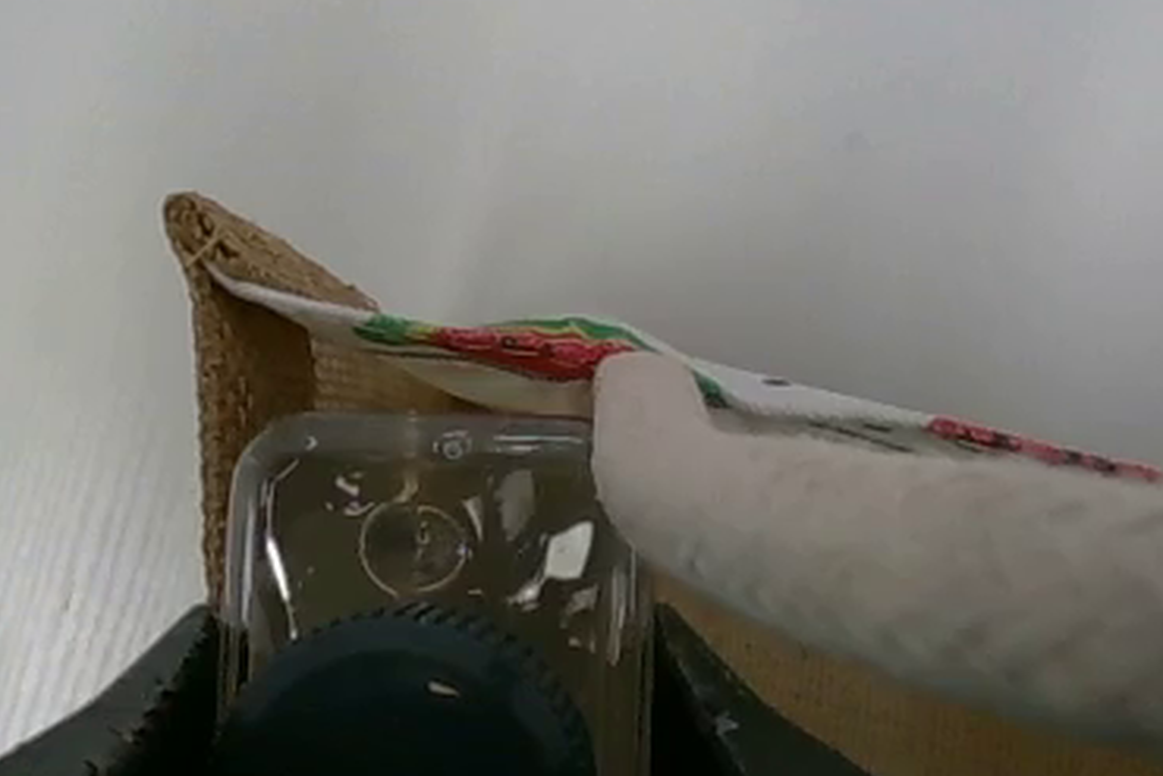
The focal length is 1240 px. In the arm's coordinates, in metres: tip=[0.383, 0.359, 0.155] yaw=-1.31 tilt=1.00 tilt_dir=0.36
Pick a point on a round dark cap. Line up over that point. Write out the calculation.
Round dark cap: pixel (400, 774)
Where the gripper would land: (437, 630)
Offset right in the picture ≈ 0.004 m
Offset up in the picture ≈ -0.012 m
Picture right, in the arm's axes = (cos(yaw), sin(yaw)) = (cos(-1.31), sin(-1.31)) = (0.258, -0.966)
Picture up, in the arm's axes = (-sin(yaw), cos(yaw)) = (0.966, 0.258)
Move = offset right · picture right + offset up · picture up = 0.004 · (0.258, -0.966) + (-0.012) · (0.966, 0.258) = (-0.011, -0.007) m
New position = tip + move = (0.383, 0.359) + (-0.011, -0.007) = (0.372, 0.352) m
Length of the move = √((-0.011)² + (-0.007)²) = 0.013 m
Lined up already (within 0.02 m)? 0.013 < 0.02, so yes
